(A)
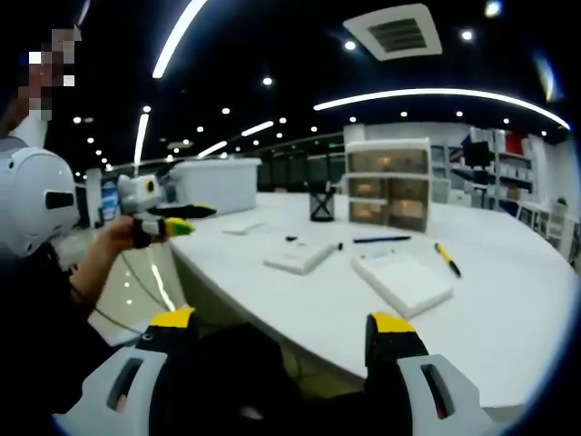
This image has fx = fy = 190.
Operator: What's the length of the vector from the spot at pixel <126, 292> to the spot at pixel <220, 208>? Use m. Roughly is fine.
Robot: 1.98
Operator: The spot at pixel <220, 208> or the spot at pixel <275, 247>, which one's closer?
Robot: spot at pixel <275, 247>
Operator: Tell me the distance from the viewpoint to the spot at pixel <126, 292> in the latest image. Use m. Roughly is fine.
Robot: 1.61
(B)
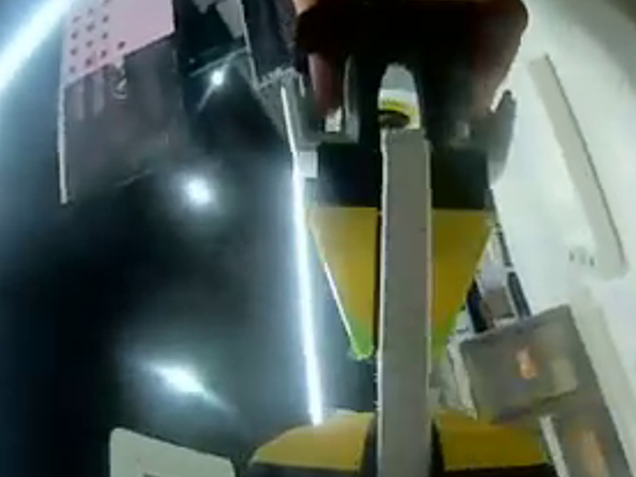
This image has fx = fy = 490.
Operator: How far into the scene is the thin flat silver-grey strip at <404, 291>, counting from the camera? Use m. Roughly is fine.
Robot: 0.09
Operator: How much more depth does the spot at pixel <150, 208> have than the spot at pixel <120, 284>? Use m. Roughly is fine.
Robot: 0.48
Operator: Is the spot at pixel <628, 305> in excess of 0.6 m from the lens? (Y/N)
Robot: N.
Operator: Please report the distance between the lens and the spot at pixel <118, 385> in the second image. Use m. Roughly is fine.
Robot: 2.48
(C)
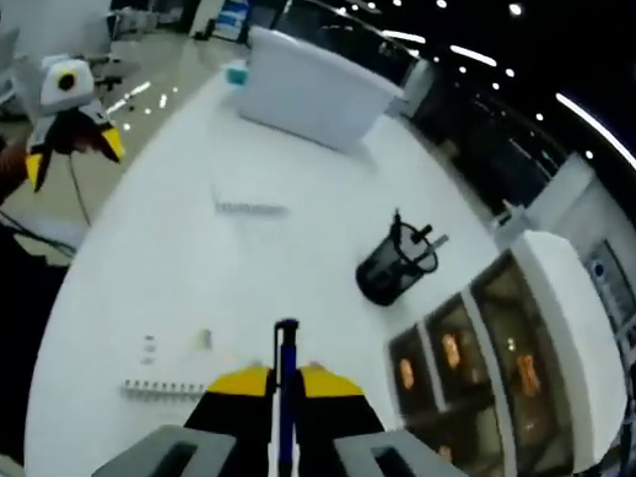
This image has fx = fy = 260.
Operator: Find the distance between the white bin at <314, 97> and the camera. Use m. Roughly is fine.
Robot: 0.56
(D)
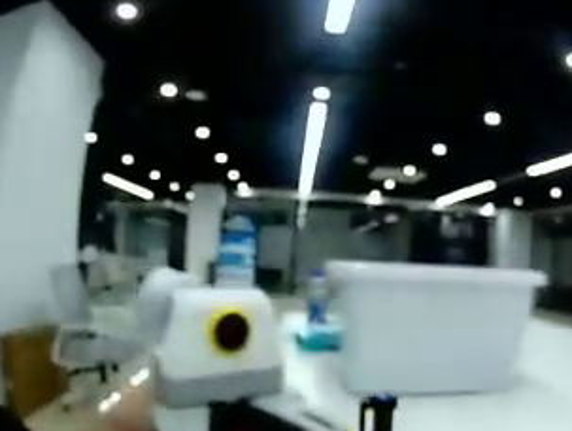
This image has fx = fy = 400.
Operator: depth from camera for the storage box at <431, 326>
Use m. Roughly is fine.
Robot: 0.64
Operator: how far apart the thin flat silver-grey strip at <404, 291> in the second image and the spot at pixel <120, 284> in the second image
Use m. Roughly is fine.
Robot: 2.98
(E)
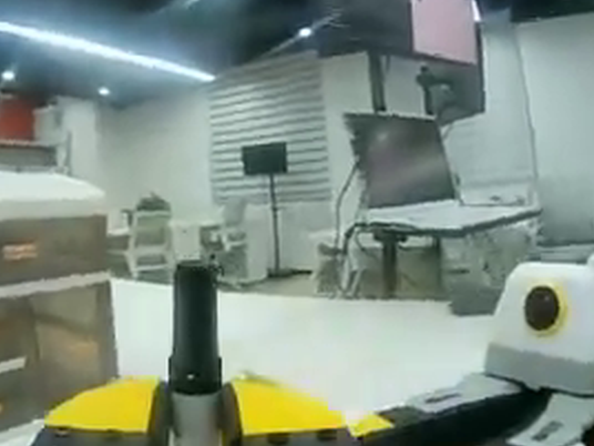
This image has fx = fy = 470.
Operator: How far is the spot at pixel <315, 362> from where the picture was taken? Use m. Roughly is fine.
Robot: 0.59
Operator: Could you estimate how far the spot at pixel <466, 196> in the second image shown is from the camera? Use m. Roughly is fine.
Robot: 0.16
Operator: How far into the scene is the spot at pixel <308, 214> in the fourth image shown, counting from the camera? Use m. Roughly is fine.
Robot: 6.23
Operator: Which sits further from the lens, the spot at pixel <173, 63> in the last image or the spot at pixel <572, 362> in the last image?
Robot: spot at pixel <173, 63> in the last image
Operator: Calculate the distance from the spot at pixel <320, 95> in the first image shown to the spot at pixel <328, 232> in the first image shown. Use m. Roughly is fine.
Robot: 4.18
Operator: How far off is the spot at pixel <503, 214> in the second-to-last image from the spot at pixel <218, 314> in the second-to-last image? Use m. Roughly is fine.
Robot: 6.36
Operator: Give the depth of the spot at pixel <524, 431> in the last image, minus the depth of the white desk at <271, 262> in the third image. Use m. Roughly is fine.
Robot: -0.16
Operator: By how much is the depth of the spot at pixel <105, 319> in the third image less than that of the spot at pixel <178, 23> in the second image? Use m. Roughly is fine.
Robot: 0.80
